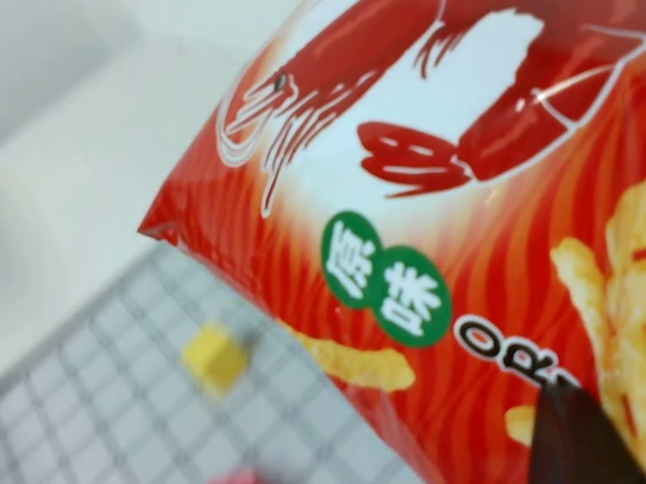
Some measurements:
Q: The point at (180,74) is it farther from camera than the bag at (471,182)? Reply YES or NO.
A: YES
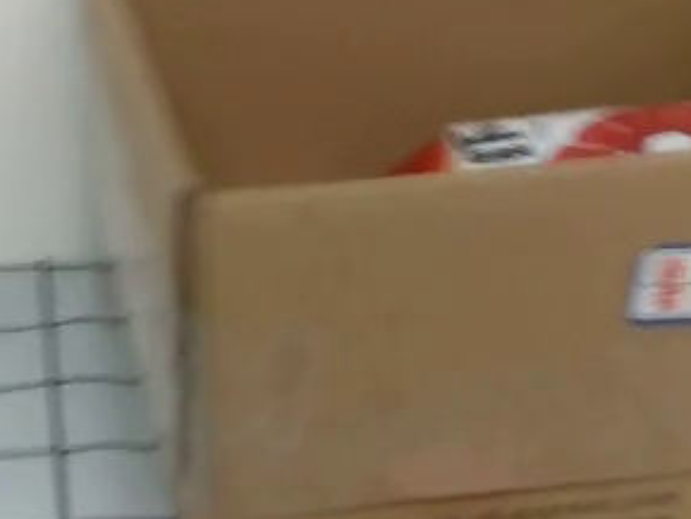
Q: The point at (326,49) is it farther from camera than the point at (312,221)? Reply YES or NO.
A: YES
